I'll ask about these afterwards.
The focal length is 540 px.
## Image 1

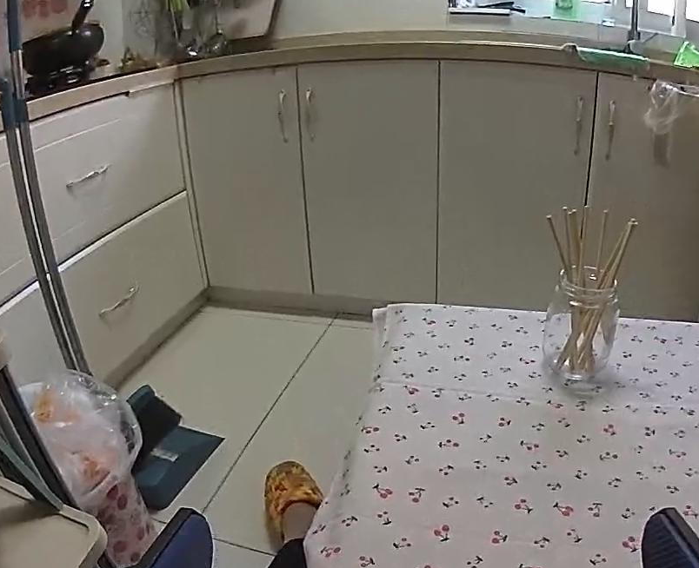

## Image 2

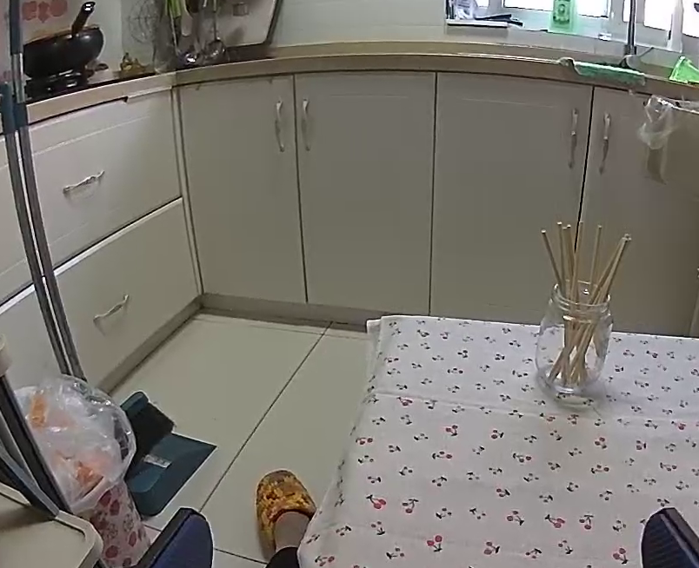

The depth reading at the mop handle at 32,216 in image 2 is 0.774 metres.
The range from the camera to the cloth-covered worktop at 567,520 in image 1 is 0.398 metres.
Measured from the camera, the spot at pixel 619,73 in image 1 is 1.070 metres away.
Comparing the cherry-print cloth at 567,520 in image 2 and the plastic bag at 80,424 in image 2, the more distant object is the plastic bag.
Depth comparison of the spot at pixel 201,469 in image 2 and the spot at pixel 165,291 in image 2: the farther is the spot at pixel 165,291 in image 2.
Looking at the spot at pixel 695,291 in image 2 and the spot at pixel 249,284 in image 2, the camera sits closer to the spot at pixel 695,291 in image 2.
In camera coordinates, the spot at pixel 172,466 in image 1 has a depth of 1.016 metres.
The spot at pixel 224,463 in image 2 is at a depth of 1.124 metres.
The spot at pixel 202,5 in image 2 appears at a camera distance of 1.696 metres.
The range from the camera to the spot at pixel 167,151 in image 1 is 1.472 metres.
